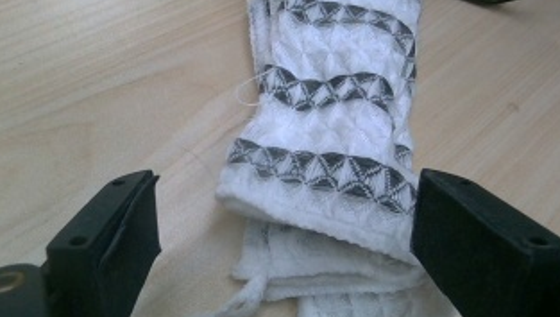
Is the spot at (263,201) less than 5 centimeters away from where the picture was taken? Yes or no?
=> No.
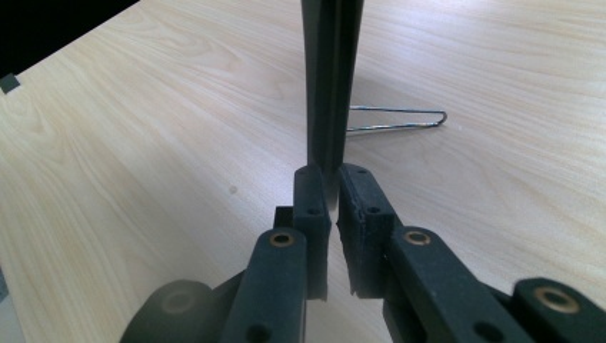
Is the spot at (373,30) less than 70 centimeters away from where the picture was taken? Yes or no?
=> Yes.
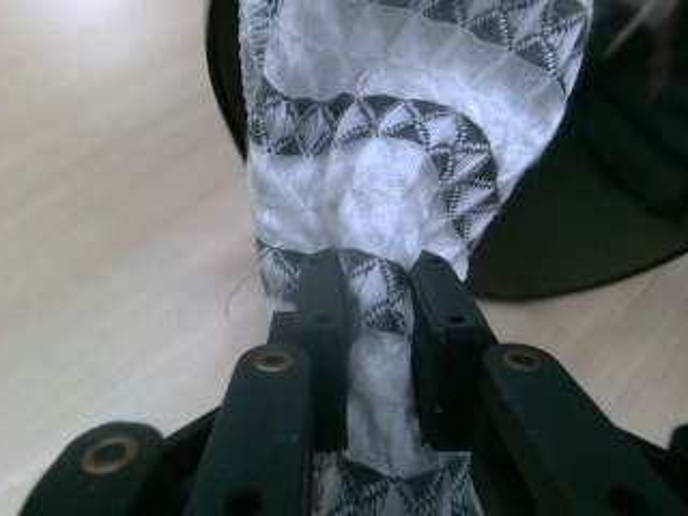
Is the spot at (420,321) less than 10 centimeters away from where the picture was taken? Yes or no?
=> Yes.
